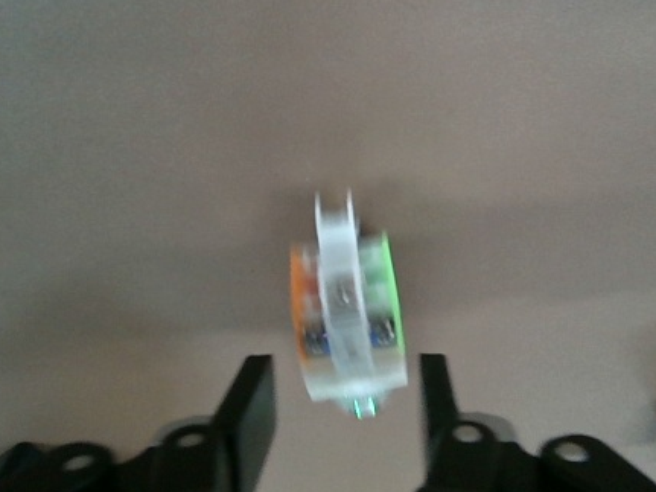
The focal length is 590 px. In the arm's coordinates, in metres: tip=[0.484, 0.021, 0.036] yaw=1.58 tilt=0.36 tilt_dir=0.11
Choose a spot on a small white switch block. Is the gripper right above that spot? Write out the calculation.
Small white switch block: pixel (343, 319)
Spot straight below the gripper: (346, 377)
Error right in the image ≈ 0.000 m
Error up in the image ≈ 0.019 m
Image right, in the arm's axes = (cos(yaw), sin(yaw)) = (cos(1.58), sin(1.58)) = (-0.009, 1.000)
Image up, in the arm's axes = (-sin(yaw), cos(yaw)) = (-1.000, -0.009)
Move = error right * image right + error up * image up = 0.000 * (-0.009, 1.000) + 0.019 * (-1.000, -0.009) = (-0.019, 0.000) m
Target = tip + move = (0.484, 0.021) + (-0.019, 0.000) = (0.465, 0.021) m
Length of the move = sqrt((-0.019)^2 + 0.000^2) = 0.019 m
Lined up (within 0.02 m)? 0.019 < 0.02, so yes
